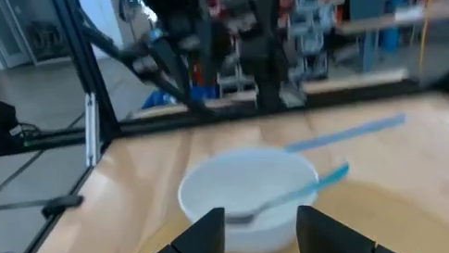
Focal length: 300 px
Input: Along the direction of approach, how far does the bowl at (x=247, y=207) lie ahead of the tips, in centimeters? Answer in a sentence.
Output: In the pointing direction, the distance still to close between the jaws and the bowl at (x=247, y=207) is 23.9 cm.
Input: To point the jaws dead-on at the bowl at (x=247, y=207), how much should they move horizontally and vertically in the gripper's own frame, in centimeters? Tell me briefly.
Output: Shift 1.0 cm right and 12.6 cm down.
